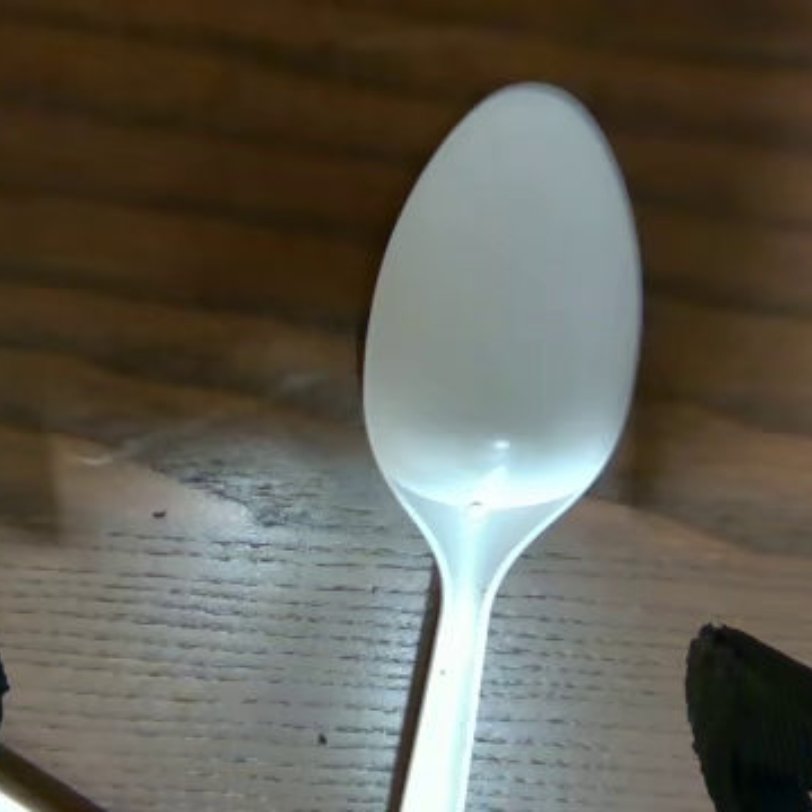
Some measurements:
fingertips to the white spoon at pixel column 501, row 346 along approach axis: 25 millimetres
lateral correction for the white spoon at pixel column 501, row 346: Right
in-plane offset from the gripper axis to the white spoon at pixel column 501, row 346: 24 millimetres to the right, 35 millimetres up
